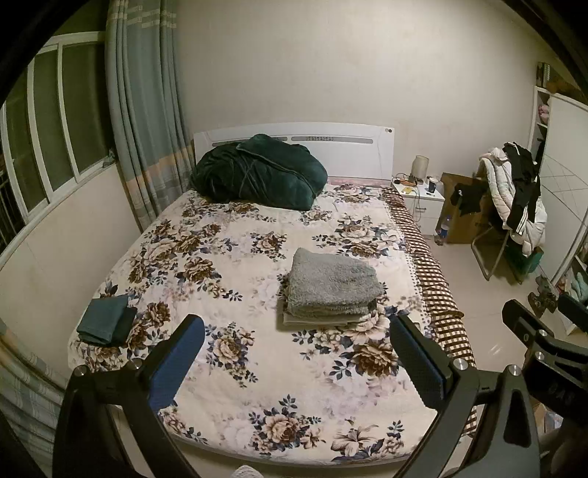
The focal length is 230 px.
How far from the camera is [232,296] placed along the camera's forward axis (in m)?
0.79

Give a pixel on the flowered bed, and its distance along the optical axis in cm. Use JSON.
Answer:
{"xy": [228, 279], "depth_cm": 85.1}

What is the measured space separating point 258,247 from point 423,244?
32.28 inches

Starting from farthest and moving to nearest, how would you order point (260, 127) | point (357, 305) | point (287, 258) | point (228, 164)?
1. point (260, 127)
2. point (228, 164)
3. point (287, 258)
4. point (357, 305)

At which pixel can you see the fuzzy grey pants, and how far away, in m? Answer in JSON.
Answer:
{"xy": [331, 285], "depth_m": 0.695}

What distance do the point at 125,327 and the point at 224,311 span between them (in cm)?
41.0

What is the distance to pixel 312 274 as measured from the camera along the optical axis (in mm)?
724

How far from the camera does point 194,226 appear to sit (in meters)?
1.15

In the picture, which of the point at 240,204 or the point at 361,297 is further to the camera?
the point at 240,204

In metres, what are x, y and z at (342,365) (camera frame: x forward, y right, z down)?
(0.579, 0.143, 0.333)

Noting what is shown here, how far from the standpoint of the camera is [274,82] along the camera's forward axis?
1.40 metres

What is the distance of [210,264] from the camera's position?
0.92 m

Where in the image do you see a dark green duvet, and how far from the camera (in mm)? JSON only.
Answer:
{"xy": [259, 173], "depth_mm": 1325}

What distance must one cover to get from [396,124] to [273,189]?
1.20 m

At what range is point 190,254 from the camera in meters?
0.97

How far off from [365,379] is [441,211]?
174.3cm

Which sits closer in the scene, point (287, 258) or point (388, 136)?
point (287, 258)

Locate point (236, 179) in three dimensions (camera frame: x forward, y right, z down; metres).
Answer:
(1.309, -0.358, -0.449)

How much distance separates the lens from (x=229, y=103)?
1.52 metres

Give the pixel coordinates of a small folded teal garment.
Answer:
(105,324)

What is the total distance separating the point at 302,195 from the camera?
4.283ft
